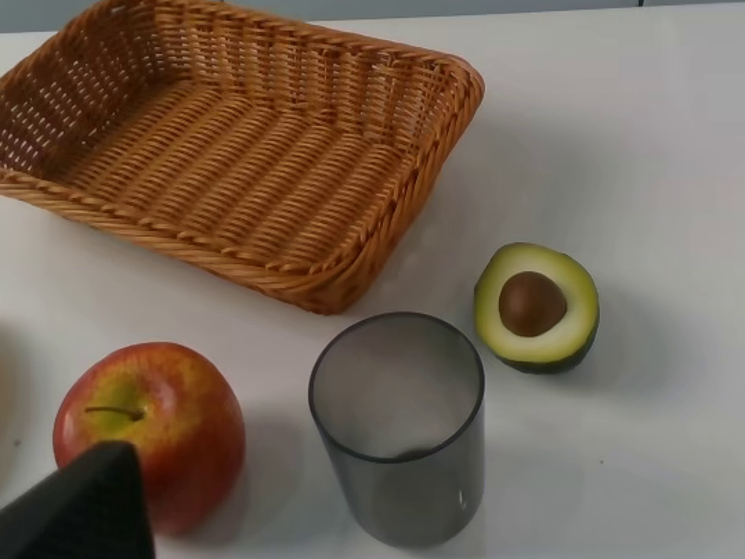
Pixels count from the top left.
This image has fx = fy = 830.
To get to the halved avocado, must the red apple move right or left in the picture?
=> right
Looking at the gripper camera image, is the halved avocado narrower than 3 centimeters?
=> no
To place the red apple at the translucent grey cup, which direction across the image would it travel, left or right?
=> right
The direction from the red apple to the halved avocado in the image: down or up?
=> up
